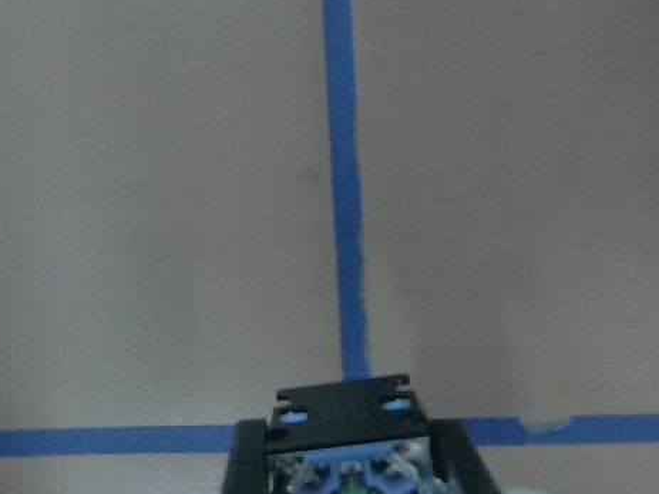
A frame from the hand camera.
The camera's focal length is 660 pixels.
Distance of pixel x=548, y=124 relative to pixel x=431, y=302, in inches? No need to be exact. 3 in
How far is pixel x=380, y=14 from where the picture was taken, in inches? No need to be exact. 9 in
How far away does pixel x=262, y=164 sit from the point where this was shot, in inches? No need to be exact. 9 in
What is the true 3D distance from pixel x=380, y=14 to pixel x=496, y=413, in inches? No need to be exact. 5 in
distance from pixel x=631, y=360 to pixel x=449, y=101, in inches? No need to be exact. 4 in
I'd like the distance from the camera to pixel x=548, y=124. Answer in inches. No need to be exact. 9 in
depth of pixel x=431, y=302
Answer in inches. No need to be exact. 9 in
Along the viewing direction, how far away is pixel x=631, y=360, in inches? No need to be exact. 9 in
